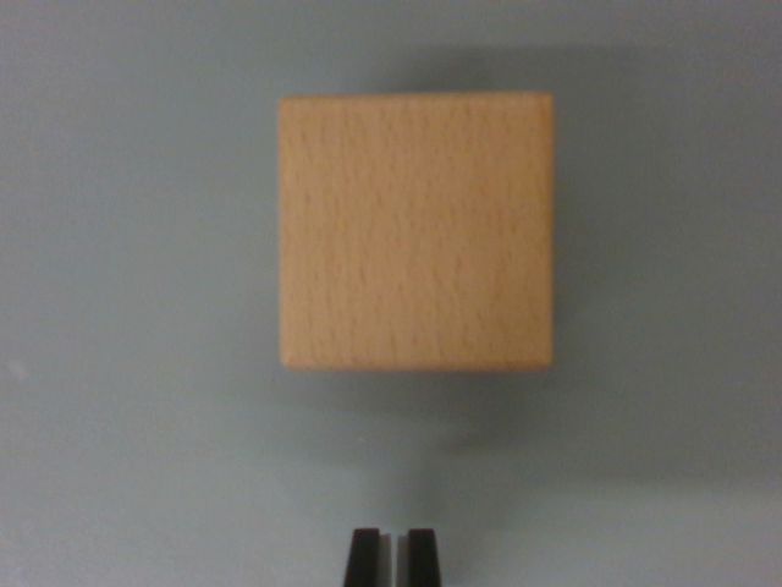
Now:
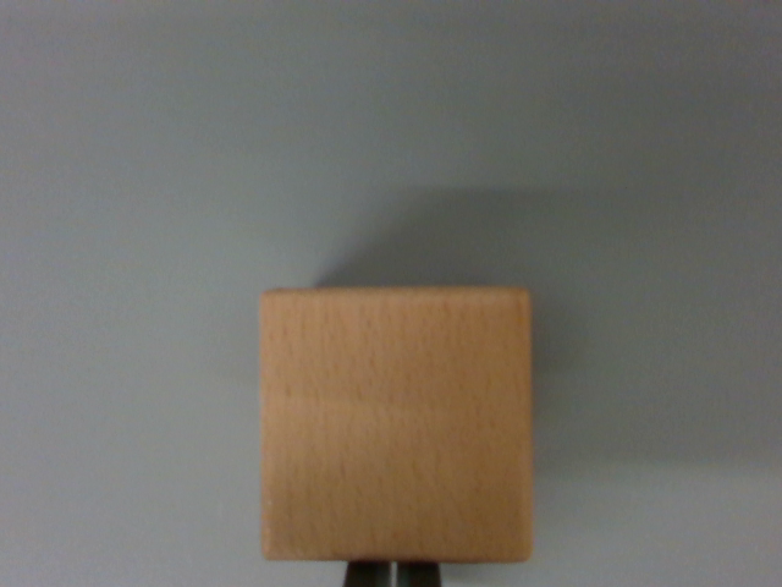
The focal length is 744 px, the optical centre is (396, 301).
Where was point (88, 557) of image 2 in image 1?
[103, 121]
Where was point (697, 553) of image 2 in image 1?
[716, 104]
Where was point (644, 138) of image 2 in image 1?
out of view
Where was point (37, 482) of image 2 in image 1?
[51, 46]
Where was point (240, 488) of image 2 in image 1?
[254, 49]
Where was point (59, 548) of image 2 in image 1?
[73, 113]
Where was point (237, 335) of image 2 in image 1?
out of view
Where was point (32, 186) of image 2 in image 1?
out of view
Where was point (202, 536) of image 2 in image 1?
[217, 98]
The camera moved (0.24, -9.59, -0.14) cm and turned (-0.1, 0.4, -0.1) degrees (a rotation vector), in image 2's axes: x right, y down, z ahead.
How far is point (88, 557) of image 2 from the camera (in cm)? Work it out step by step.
Same point in image 1: (103, 121)
Lens distortion: small
Without the rotation = (103, 121) rotated by (0.1, -0.4, 0.1) degrees = (97, 119)
Shift in y = 119 − 557 = -438 px
Pixels from centre = 119 − 301 = -182 px
Depth = (focal length × move down − pixels from centre × move ahead) ÷ shift = (744 × (-9.59) − (-182) × (-0.14)) ÷ (-438) = (-7134.96 − 25.48) ÷ (-438) = -7160.44 ÷ (-438) = 16.3 cm
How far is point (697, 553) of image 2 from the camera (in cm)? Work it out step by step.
Same point in image 1: (716, 104)
Lens distortion: small
Without the rotation = (716, 104) rotated by (0.1, -0.4, 0.1) degrees = (710, 104)
Shift in y = 104 − 553 = -449 px
Pixels from centre = 104 − 301 = -197 px
Depth = (focal length × move down − pixels from centre × move ahead) ÷ shift = (744 × (-9.59) − (-197) × (-0.14)) ÷ (-449) = (-7134.96 − 27.58) ÷ (-449) = -7162.54 ÷ (-449) = 16.0 cm
